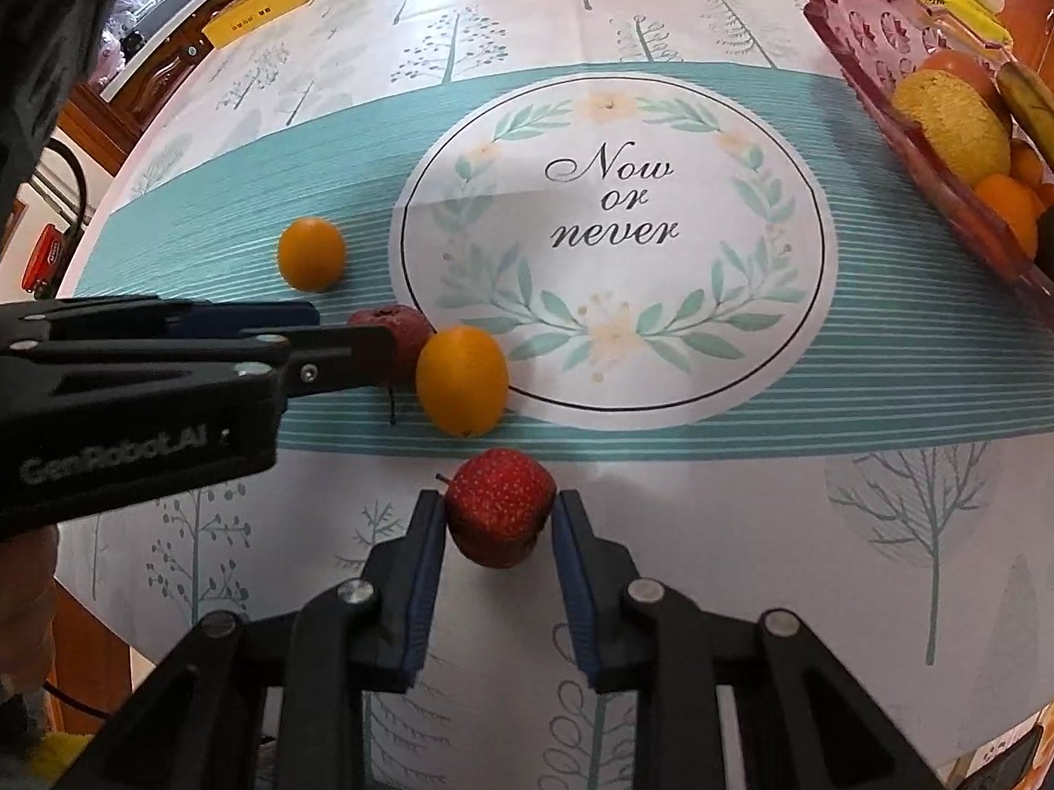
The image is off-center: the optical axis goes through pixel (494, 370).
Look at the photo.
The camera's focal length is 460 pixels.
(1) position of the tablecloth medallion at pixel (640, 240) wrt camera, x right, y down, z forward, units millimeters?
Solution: [58, -59, 175]
